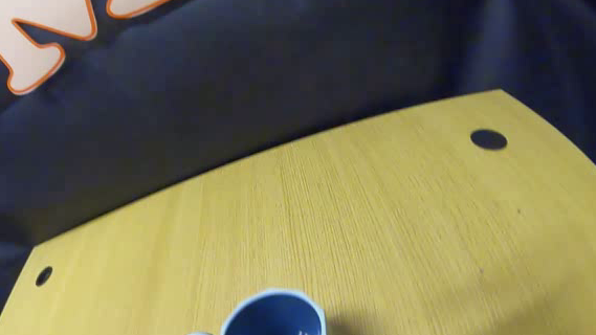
[request] How far is pixel (39, 121) from me, looking through this camera?
[reply] 17.8 inches.
[request] How far does the camera sit from pixel (88, 54)?
[reply] 16.7 inches.
[request] Verify: pixel (140, 220) has smaller depth from the camera than pixel (190, 294).
[reply] No.
[request] Can you tell me whether pixel (284, 255) or pixel (102, 210) is closer to the camera?
[reply] Pixel (284, 255).
